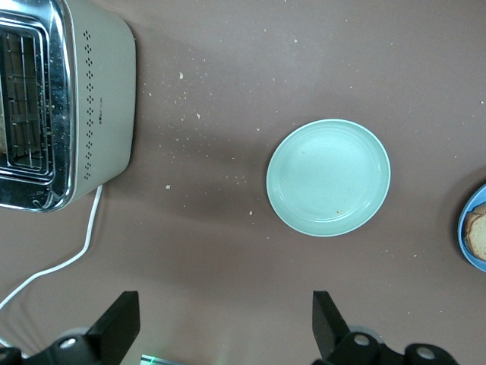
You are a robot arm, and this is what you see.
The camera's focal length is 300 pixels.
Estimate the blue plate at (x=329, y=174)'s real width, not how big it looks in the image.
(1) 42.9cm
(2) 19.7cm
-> 2
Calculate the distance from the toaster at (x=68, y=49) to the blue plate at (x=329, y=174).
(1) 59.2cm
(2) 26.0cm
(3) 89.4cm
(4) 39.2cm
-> 4
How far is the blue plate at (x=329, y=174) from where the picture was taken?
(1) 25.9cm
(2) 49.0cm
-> 2
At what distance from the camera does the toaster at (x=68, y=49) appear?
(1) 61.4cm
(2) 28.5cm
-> 2
